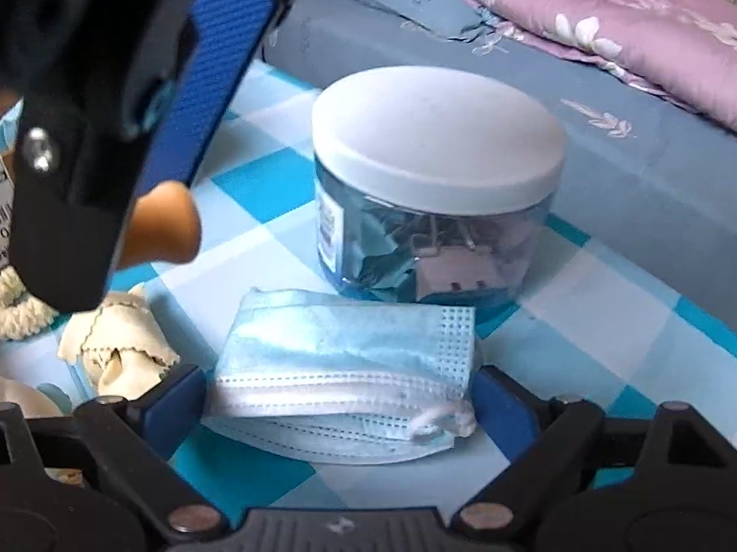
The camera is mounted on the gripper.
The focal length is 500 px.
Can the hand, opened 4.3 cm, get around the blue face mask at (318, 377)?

No.

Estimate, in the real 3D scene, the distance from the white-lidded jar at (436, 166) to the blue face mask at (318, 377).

7.4 cm.

